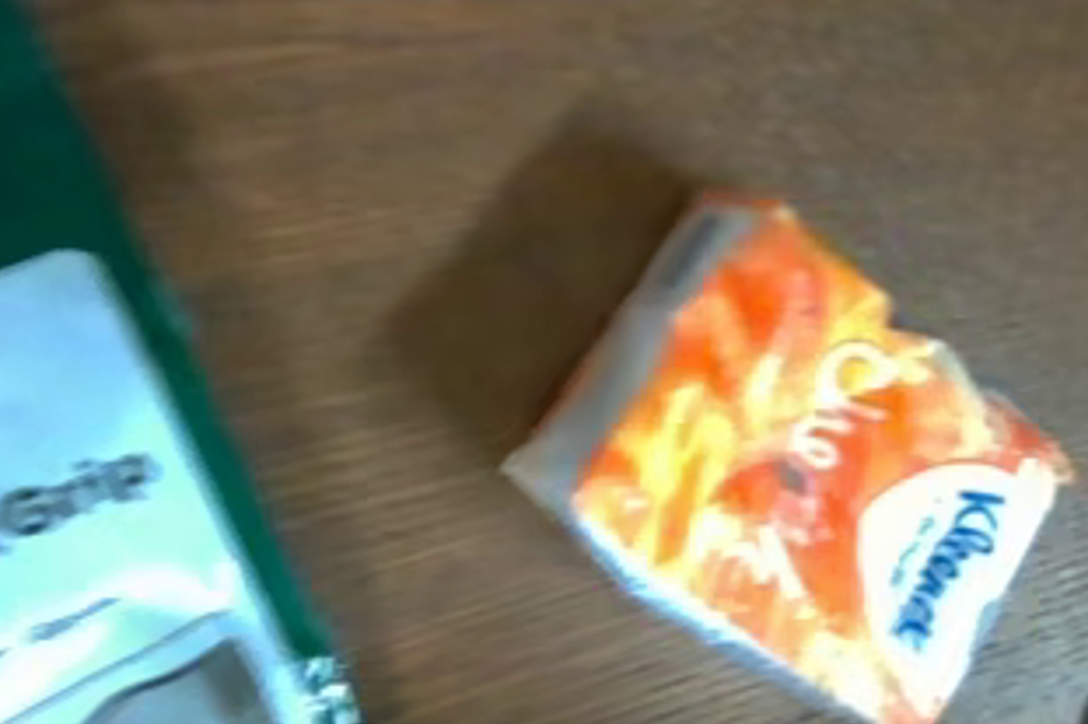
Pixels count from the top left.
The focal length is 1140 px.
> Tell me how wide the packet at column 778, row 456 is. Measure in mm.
50
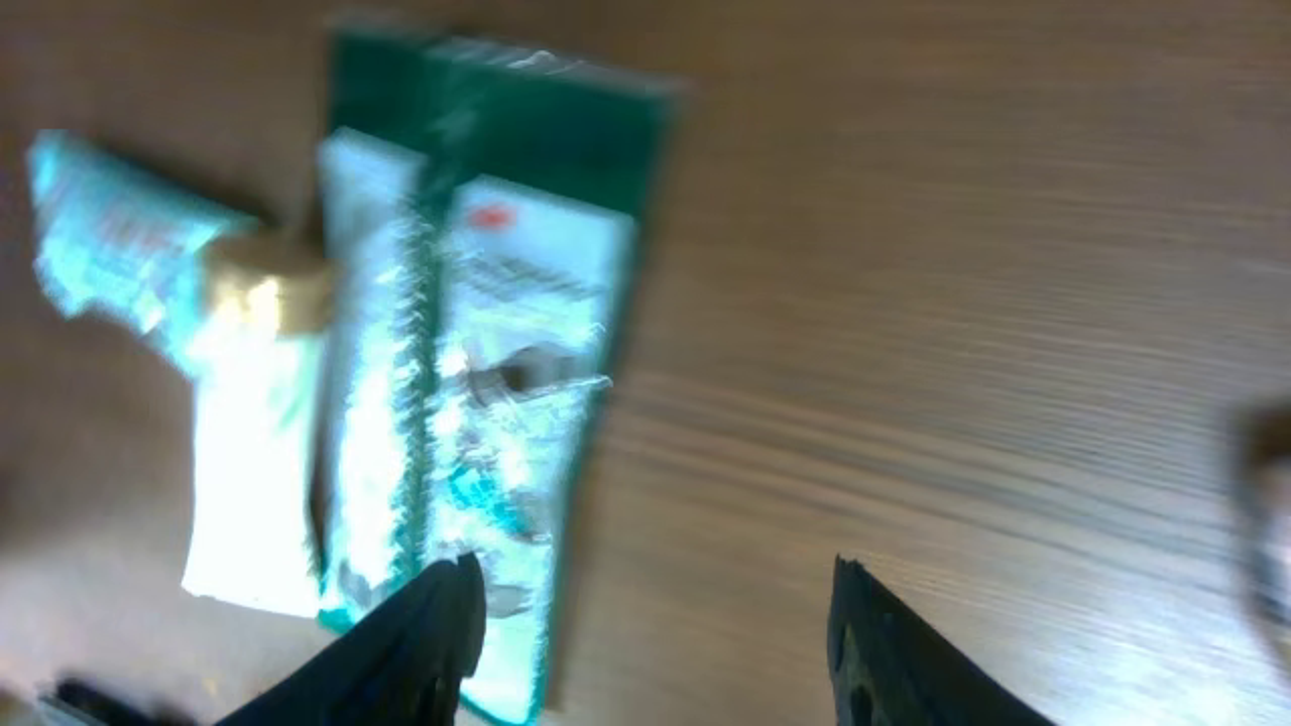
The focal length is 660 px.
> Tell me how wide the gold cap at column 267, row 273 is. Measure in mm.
47
